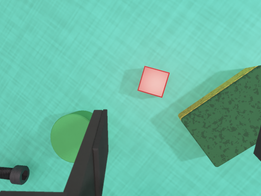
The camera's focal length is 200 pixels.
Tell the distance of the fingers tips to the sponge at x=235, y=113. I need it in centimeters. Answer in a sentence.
The sponge at x=235, y=113 sits 13.5cm from the gripper's fingertips.

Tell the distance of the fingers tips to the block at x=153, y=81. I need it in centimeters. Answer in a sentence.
The block at x=153, y=81 sits 13.1cm from the gripper's fingertips.

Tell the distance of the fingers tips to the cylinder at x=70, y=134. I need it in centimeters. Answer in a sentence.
The cylinder at x=70, y=134 sits 17.0cm from the gripper's fingertips.

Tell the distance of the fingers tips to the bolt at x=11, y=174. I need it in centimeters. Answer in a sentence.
The bolt at x=11, y=174 sits 26.0cm from the gripper's fingertips.

